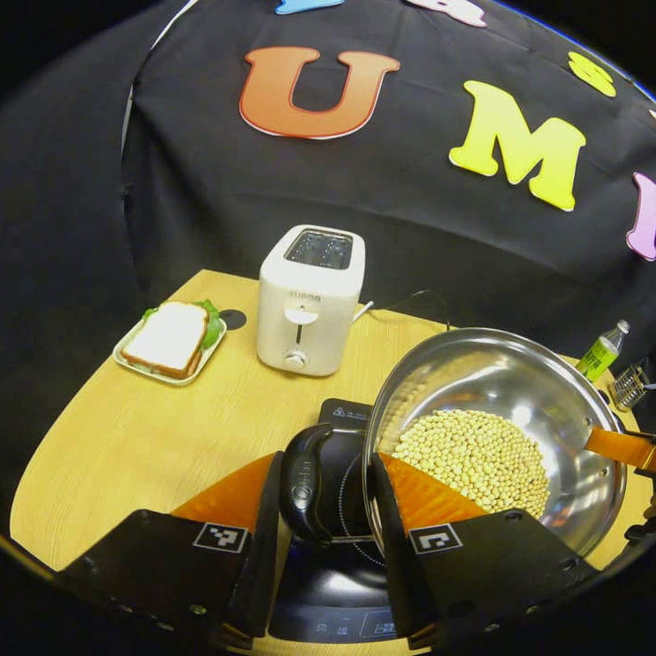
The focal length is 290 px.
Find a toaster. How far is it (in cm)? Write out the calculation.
Pixel: (310, 301)
Endpoints: (259, 290), (357, 309)
Size in pixels = sqrt((357 - 259)^2 + (309 - 290)^2) = 100 px
True size ≈ 11.0 cm
Distance from the camera = focal length * true size / size in pixels = 290 * 11.0 / 100 = 31.9 cm
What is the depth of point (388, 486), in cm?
10.3
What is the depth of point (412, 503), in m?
0.089
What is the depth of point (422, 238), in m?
0.541
